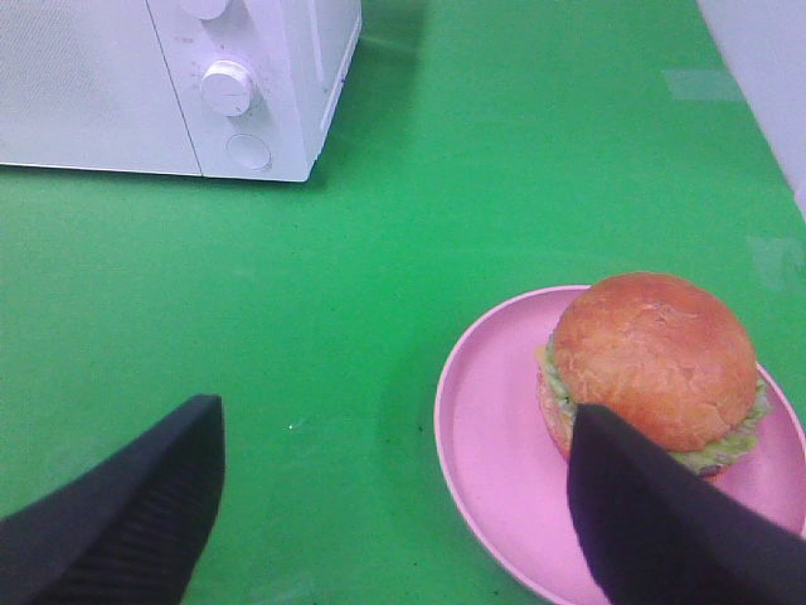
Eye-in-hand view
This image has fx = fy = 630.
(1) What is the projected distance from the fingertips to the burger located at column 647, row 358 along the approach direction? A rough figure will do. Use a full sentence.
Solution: Along where the gripper points, the separation between its tips and the burger located at column 647, row 358 is 15 cm.
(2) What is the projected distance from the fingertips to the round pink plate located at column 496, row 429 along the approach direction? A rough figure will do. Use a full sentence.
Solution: Along where the gripper points, the separation between its tips and the round pink plate located at column 496, row 429 is 22 cm.
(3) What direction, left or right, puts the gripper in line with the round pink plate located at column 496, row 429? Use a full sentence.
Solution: The round pink plate located at column 496, row 429 lies to the gripper's right.
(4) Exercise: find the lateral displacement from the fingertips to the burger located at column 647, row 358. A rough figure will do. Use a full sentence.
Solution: I need to move sideways to line up with the burger located at column 647, row 358, and the move is 11 cm right.
